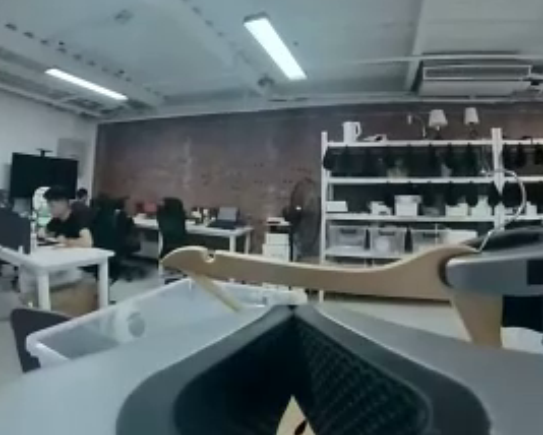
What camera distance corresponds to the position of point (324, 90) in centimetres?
402.5

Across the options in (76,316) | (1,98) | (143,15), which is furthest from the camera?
(1,98)

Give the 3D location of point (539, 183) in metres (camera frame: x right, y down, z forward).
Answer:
(2.929, -0.238, 2.683)

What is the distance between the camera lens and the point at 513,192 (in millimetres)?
2758

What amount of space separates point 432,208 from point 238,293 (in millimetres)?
2762

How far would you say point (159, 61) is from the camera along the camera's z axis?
11.527ft

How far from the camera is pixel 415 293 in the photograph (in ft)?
0.76

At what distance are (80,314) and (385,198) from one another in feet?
10.73

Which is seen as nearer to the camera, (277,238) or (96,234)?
(96,234)

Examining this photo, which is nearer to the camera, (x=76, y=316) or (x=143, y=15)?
(x=76, y=316)

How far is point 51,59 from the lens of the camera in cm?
297.2

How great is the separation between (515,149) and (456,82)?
39.51 inches

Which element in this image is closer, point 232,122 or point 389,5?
point 389,5

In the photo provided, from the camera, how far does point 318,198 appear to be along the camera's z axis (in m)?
4.00

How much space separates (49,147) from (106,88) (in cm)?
188.1

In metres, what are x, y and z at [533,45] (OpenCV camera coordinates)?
(2.952, -1.779, 2.383)

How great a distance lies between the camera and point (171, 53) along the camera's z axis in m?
3.29

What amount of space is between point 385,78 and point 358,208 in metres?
1.84

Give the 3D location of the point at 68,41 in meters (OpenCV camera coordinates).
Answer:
(-2.406, -1.923, 2.801)

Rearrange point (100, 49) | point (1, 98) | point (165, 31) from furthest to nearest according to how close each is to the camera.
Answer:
point (1, 98) > point (100, 49) > point (165, 31)

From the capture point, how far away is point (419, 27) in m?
2.11

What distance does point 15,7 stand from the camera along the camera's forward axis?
6.463 feet

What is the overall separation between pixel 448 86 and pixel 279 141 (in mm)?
2364
